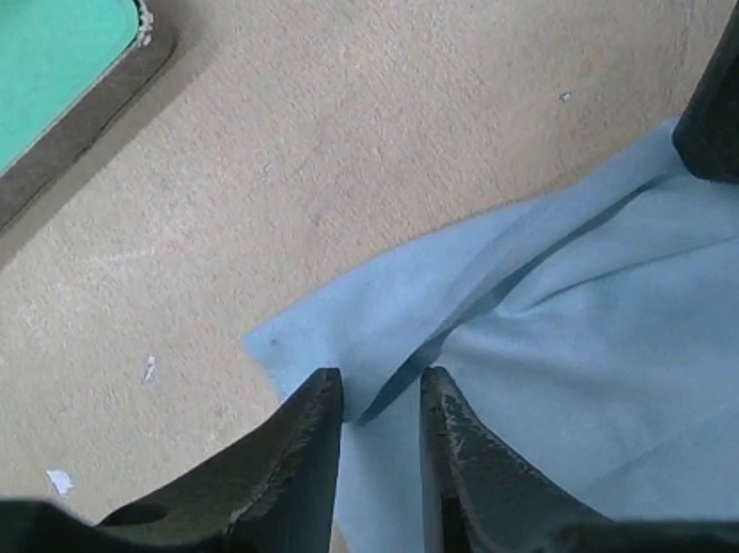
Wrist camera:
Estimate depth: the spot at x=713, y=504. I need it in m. 0.149 m
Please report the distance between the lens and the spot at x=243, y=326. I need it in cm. 16.8 cm
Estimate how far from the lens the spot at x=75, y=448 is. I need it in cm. 17.6 cm
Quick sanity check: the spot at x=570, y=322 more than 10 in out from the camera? no
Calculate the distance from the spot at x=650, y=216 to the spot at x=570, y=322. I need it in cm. 3.0 cm
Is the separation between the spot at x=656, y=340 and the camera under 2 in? no
